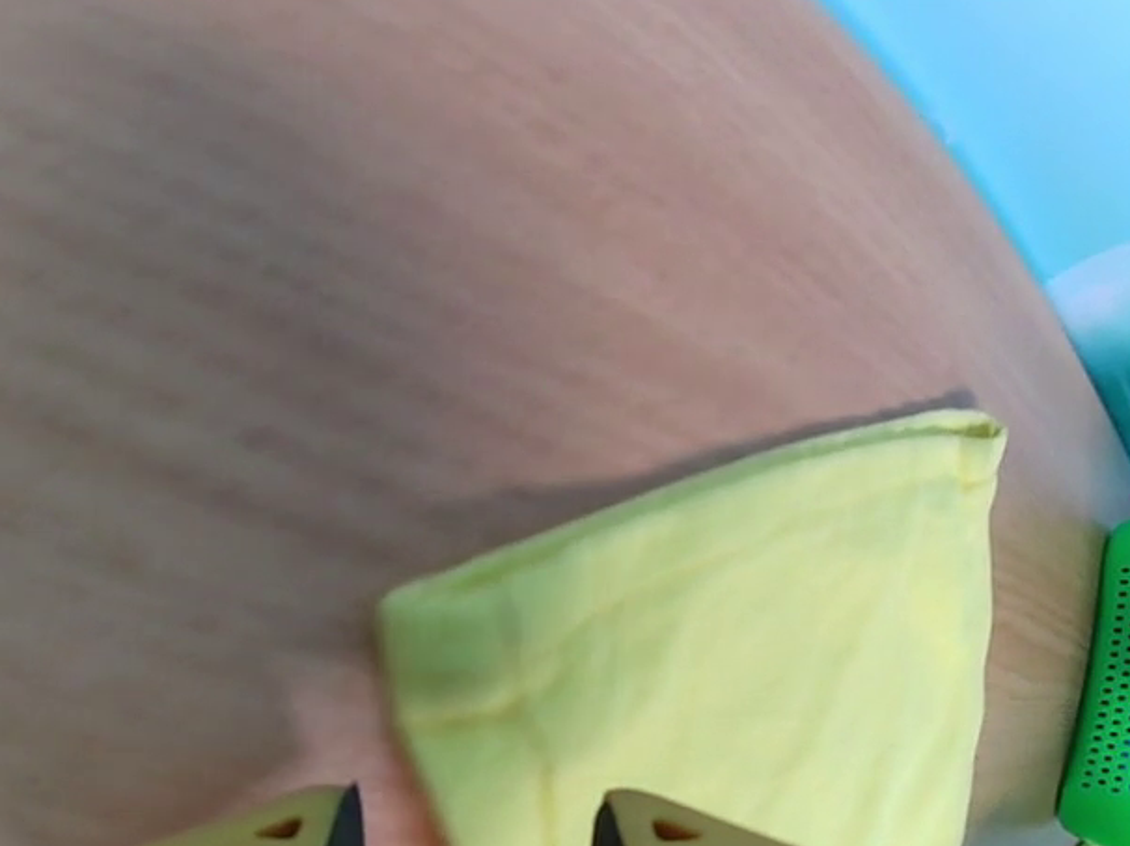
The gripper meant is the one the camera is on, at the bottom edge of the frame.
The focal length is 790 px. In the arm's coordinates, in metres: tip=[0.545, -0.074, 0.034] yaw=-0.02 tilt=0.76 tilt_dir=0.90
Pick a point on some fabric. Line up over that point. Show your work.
Fabric: pixel (752, 643)
Spot straight below the gripper: (427, 774)
Offset right in the picture: about 0.072 m
Offset up in the picture: about 0.013 m
Picture right, in the arm's axes = (cos(yaw), sin(yaw)) = (cos(-0.02), sin(-0.02)) = (1.000, -0.020)
Picture up, in the arm's axes = (-sin(yaw), cos(yaw)) = (0.020, 1.000)
Move = offset right * picture right + offset up * picture up = 0.072 * (1.000, -0.020) + 0.013 * (0.020, 1.000) = (0.072, 0.012) m
Target = tip + move = (0.545, -0.074) + (0.072, 0.012) = (0.617, -0.062) m
Length of the move = sqrt(0.072^2 + 0.012^2) = 0.073 m
Lined up before moving (within 0.02 m)? 0.073 >= 0.02, so no
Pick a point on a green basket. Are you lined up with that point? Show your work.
Green basket: pixel (1129, 656)
Spot straight below the gripper: (427, 774)
Offset right in the picture: about 0.422 m
Offset up in the picture: about -0.050 m (measured in the arm's xy plane; from this camera angle, the point appears above the landing spot)
Picture right, in the arm's axes = (cos(yaw), sin(yaw)) = (cos(-0.02), sin(-0.02)) = (1.000, -0.020)
Picture up, in the arm's axes = (-sin(yaw), cos(yaw)) = (0.020, 1.000)
Move = offset right * picture right + offset up * picture up = 0.422 * (1.000, -0.020) + (-0.050) * (0.020, 1.000) = (0.421, -0.058) m
Target = tip + move = (0.545, -0.074) + (0.421, -0.058) = (0.966, -0.132) m
Length of the move = sqrt(0.421^2 + (-0.058)^2) = 0.425 m
Lined up (within 0.02 m)? 0.425 >= 0.02, so no
